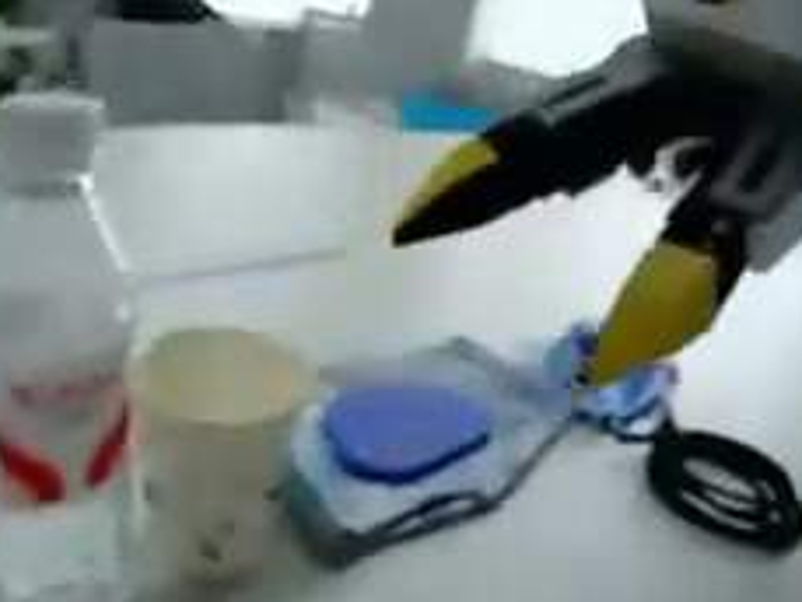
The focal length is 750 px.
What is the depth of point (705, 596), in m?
0.336
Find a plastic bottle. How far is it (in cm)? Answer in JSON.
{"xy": [40, 351], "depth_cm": 18.1}
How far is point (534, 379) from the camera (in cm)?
46.5
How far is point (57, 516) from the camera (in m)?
0.208
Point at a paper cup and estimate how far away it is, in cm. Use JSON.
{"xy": [218, 397], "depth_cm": 25.5}
